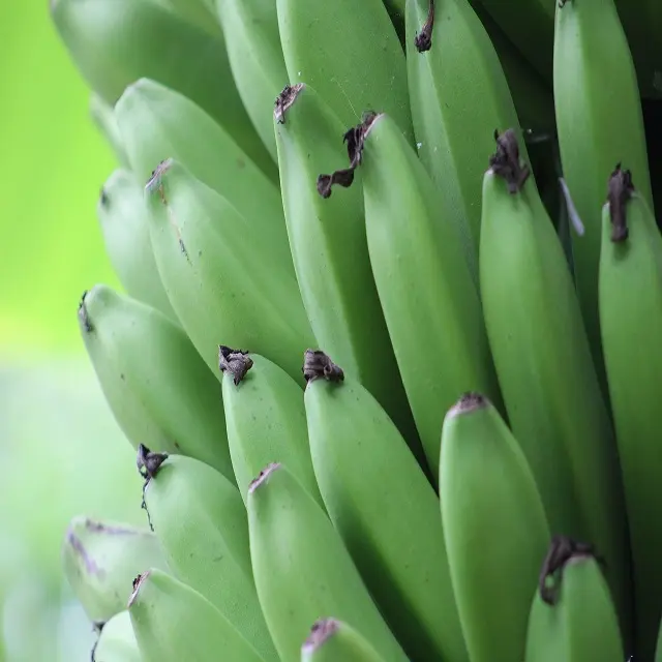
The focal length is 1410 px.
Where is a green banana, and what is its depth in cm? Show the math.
Position in the image: (550, 362)
Edges: (501, 134), (625, 627)
Size in the image = √((625 - 501)² + (627 - 134)²) = 508 px
Actual size ≈ 14.0 cm
Distance from the camera = focal length · actual size / size in the image = 1410 · 14.0 / 508 = 38.9 cm
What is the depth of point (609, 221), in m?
0.376
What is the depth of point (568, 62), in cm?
41.4
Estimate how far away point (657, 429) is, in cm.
38.6
